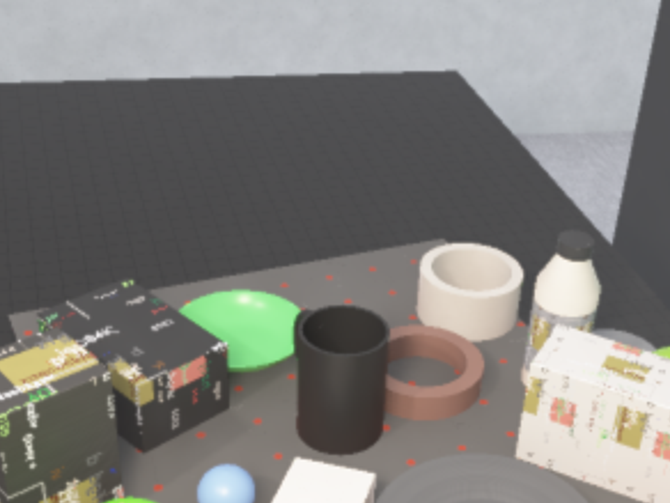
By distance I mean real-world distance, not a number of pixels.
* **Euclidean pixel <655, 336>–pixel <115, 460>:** 51.8 centimeters
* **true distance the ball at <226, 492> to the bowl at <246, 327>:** 24.8 centimeters
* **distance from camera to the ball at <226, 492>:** 77.1 centimeters
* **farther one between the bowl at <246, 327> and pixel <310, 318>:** The bowl at <246, 327>
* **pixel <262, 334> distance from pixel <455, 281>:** 20.0 centimeters
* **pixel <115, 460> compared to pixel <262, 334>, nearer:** Pixel <115, 460>
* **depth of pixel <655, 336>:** 101.5 centimeters
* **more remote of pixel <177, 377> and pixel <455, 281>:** Pixel <455, 281>
